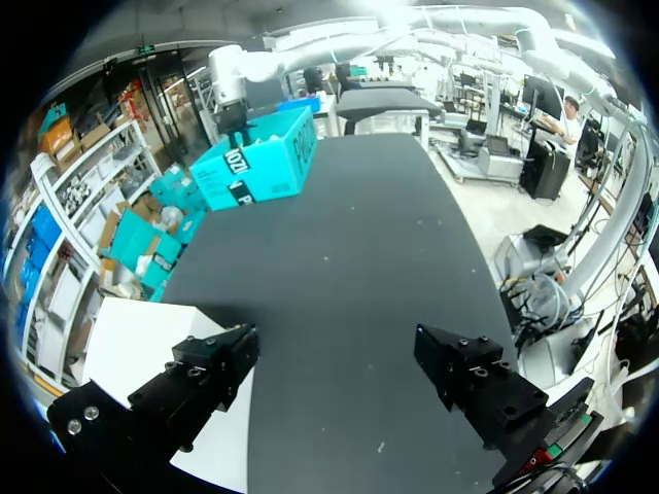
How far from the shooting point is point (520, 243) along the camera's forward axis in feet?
2.63

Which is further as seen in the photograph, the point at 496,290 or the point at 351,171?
the point at 351,171

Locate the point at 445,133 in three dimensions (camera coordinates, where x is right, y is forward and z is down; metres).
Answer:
(1.511, 2.414, -1.669)

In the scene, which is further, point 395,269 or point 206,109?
point 206,109

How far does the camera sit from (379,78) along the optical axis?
9.011 feet

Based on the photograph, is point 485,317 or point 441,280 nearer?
point 485,317

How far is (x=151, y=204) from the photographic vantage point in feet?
5.17

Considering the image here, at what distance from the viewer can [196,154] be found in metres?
2.81

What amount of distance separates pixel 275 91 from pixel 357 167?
1400 mm

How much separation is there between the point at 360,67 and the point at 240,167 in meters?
4.54

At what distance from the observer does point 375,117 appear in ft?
3.89

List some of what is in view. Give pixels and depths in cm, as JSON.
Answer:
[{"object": "shoebox", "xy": [258, 166], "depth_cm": 46.5}]

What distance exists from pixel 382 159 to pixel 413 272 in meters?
0.41

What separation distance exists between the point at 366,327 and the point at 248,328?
222 millimetres

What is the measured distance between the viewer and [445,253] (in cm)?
34.8

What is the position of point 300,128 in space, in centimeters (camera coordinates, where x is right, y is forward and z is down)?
(-10.2, 53.5, -35.3)

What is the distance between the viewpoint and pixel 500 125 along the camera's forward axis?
1.37 m

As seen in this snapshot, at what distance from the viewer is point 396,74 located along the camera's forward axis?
306.8cm
